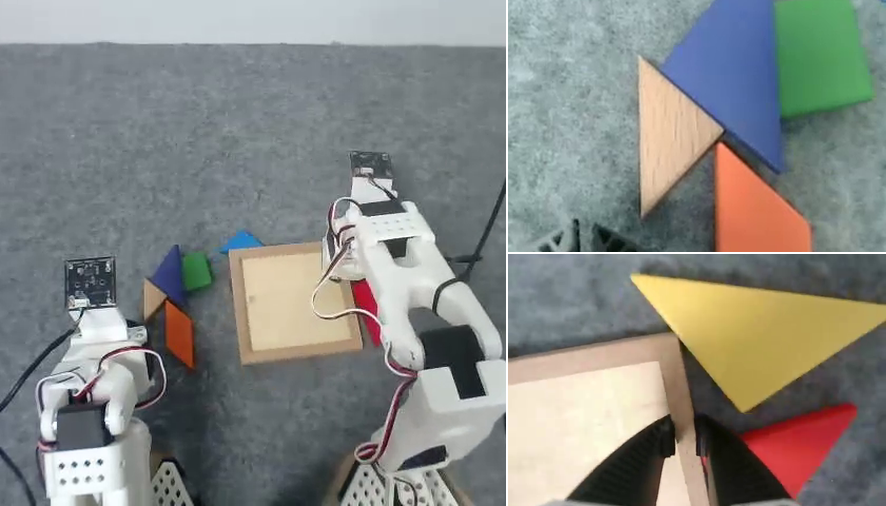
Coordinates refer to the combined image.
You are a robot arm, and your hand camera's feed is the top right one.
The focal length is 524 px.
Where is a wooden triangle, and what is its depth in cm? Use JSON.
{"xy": [670, 130], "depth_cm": 13.5}
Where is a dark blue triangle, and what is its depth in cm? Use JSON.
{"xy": [735, 73], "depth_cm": 13.6}
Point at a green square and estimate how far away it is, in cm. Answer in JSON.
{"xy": [820, 51], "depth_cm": 14.3}
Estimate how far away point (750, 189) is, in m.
0.132
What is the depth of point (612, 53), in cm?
15.2
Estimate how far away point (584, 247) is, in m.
0.140
